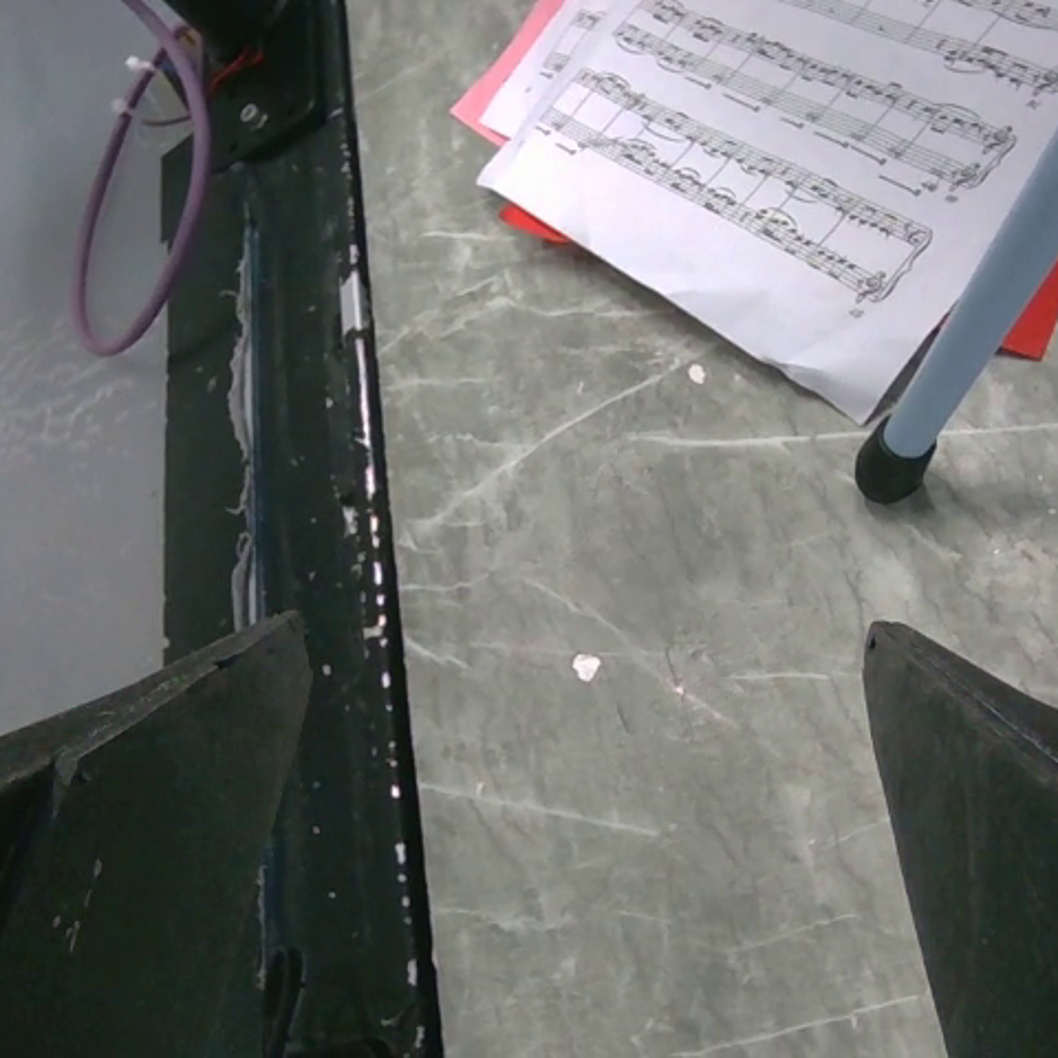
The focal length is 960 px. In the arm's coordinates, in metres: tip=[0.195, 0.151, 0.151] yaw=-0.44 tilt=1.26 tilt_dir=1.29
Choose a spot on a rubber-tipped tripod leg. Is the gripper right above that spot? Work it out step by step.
Rubber-tipped tripod leg: pixel (1015, 258)
Going straight down, the gripper lands at: (828, 751)
Error right in the picture ≈ 0.070 m
Error up in the picture ≈ 0.083 m
Picture right, in the arm's axes = (cos(yaw), sin(yaw)) = (cos(-0.44), sin(-0.44)) = (0.905, -0.426)
Picture up, in the arm's axes = (-sin(yaw), cos(yaw)) = (0.426, 0.905)
Move = error right * picture right + error up * picture up = 0.070 * (0.905, -0.426) + 0.083 * (0.426, 0.905) = (0.099, 0.045) m
Target = tip + move = (0.195, 0.151) + (0.099, 0.045) = (0.294, 0.196) m
Distance to move = sqrt(0.099^2 + 0.045^2) = 0.109 m
Lined up (within 0.02 m)? 0.109 >= 0.02, so no
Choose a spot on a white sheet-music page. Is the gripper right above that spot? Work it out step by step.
White sheet-music page: pixel (768, 155)
Going straight down, the gripper lands at: (828, 751)
Error right in the picture ≈ -0.003 m
Error up in the picture ≈ 0.204 m
Picture right, in the arm's axes = (cos(yaw), sin(yaw)) = (cos(-0.44), sin(-0.44)) = (0.905, -0.426)
Picture up, in the arm's axes = (-sin(yaw), cos(yaw)) = (0.426, 0.905)
Move = error right * picture right + error up * picture up = -0.003 * (0.905, -0.426) + 0.204 * (0.426, 0.905) = (0.084, 0.186) m
Target = tip + move = (0.195, 0.151) + (0.084, 0.186) = (0.279, 0.337) m
Distance to move = sqrt(0.084^2 + 0.186^2) = 0.204 m
Lined up (within 0.02 m)? 0.204 >= 0.02, so no
